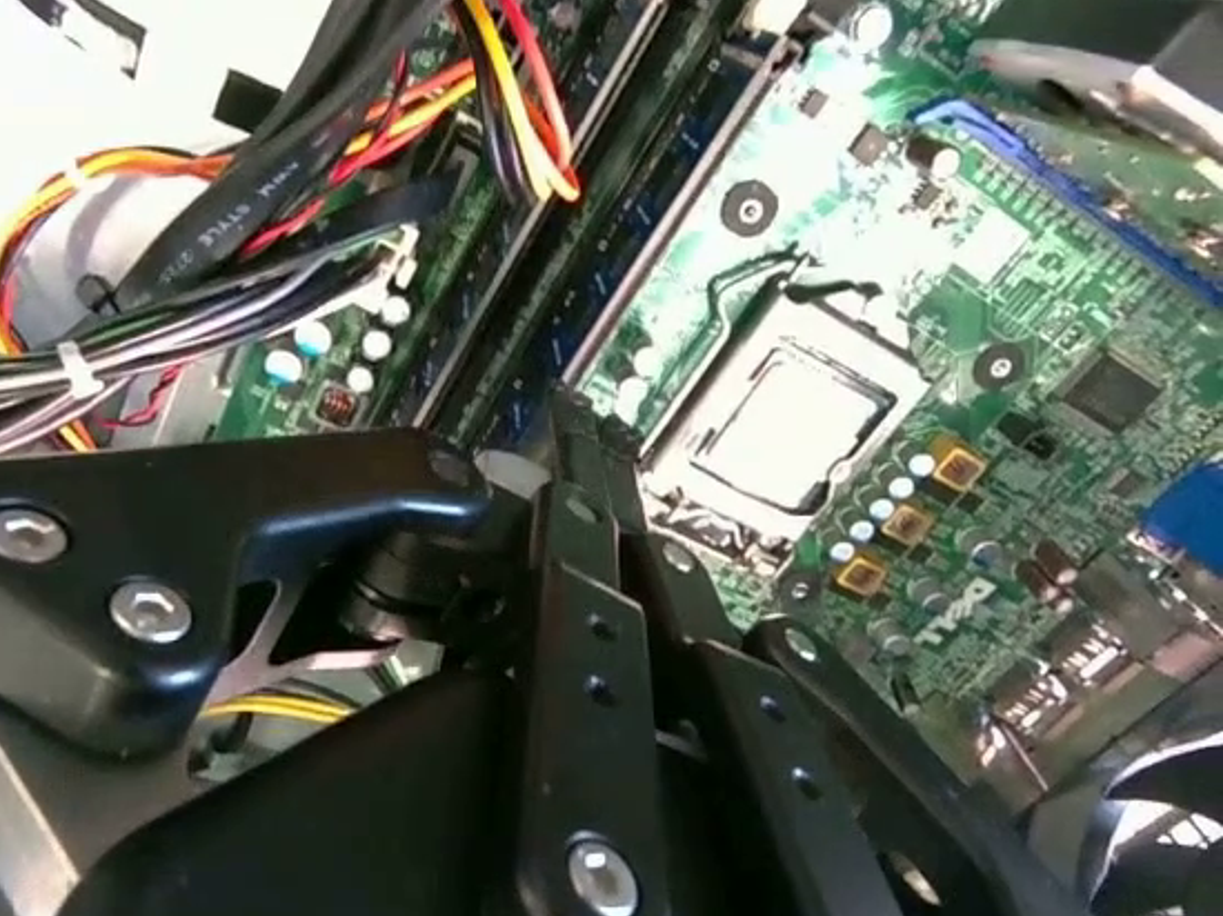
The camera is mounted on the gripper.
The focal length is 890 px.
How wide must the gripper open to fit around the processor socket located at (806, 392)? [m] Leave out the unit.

0.056

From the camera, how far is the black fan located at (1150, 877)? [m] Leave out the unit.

0.192

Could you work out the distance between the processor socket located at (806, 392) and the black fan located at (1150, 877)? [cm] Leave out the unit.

13.1

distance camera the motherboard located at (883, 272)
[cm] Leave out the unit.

19.1

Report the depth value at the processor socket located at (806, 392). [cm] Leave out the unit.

20.1

